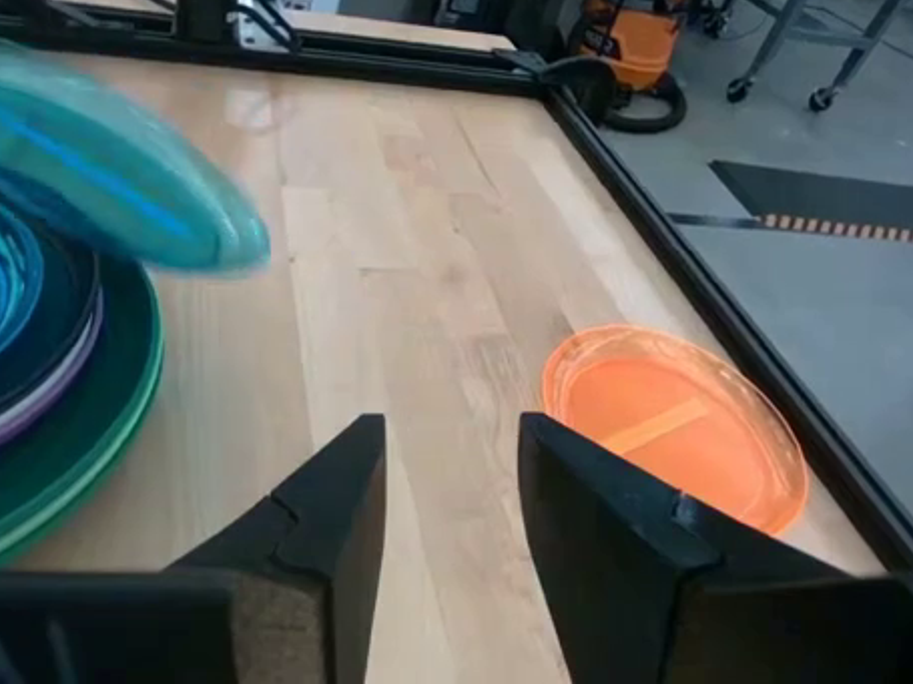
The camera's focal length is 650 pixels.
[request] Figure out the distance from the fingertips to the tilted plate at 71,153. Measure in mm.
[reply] approximately 197 mm
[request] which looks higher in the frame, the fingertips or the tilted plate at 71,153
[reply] the tilted plate at 71,153
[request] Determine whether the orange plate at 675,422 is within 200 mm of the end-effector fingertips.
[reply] nope
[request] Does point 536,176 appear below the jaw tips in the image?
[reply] nope
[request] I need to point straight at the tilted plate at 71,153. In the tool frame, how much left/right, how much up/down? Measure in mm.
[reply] left 126 mm, then up 32 mm
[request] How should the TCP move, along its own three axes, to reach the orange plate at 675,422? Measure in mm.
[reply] right 166 mm, then down 137 mm, then forward 254 mm
